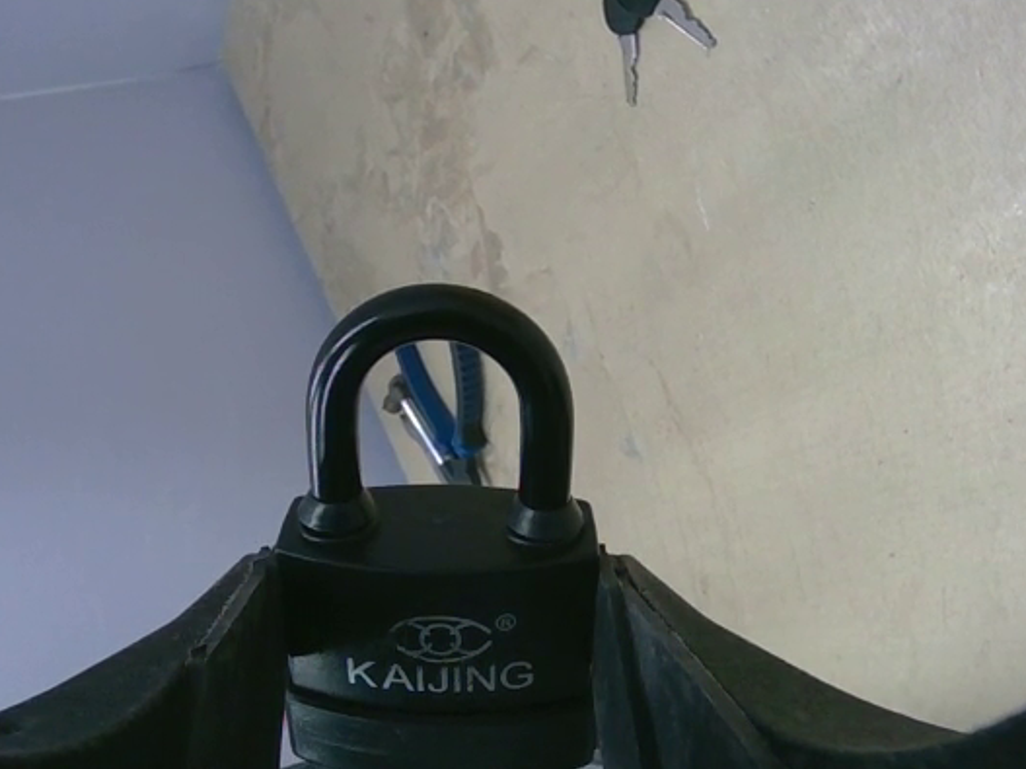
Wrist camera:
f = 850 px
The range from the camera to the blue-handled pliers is 63cm.
